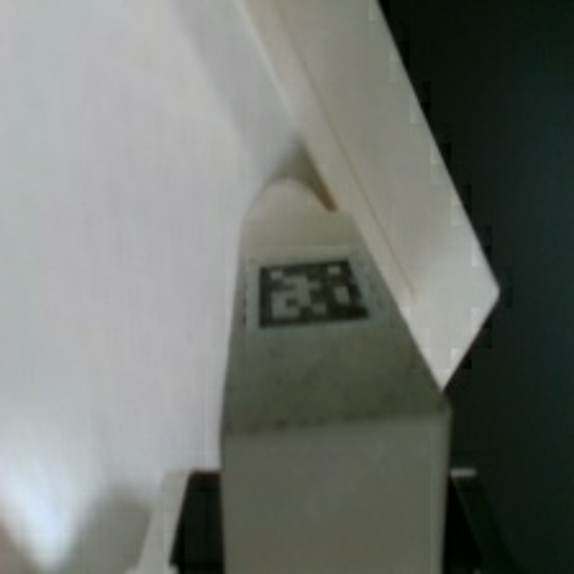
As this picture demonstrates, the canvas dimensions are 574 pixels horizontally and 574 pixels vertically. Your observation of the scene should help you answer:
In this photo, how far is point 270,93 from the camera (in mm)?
133

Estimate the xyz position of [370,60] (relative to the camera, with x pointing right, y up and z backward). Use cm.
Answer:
(2.1, 3.4, -11.0)

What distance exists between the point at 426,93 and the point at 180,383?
10.3 cm

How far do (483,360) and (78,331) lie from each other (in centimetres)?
14.7

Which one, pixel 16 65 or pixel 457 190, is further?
pixel 457 190

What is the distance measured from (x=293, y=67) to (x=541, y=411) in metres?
0.129

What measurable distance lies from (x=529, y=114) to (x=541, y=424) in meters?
0.070

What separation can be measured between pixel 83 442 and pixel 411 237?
0.118 meters

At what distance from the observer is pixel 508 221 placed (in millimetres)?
150

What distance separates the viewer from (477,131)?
0.472 ft

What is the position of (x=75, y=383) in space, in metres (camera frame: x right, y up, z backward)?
(-0.074, -0.020, -0.140)

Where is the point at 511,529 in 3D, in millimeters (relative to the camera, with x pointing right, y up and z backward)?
(91, -58, -169)

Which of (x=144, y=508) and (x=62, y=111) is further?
(x=144, y=508)

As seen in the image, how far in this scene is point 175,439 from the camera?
0.147 m

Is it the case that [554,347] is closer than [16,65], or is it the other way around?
[16,65]

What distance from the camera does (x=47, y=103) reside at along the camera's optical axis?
127 mm

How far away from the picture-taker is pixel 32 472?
14.3cm

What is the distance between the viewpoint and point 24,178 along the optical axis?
129mm

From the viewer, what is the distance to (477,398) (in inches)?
6.23

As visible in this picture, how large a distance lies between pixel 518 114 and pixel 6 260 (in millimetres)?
177

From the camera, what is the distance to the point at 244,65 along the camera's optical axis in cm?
13.1
